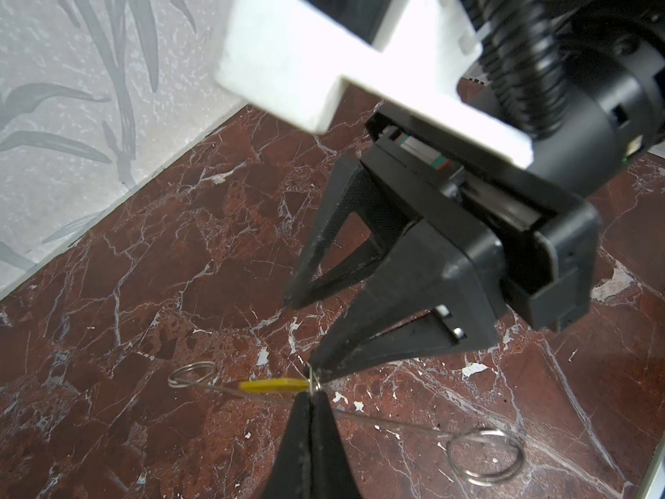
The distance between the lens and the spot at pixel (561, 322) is 4.2 inches.
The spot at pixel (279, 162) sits 18.9 inches from the camera.
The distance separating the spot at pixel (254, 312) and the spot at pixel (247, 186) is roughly 8.0 inches.
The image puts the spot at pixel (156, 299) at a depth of 15.2 inches.
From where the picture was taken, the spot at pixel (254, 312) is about 14.5 inches away.
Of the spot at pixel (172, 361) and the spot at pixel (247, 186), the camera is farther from the spot at pixel (247, 186).
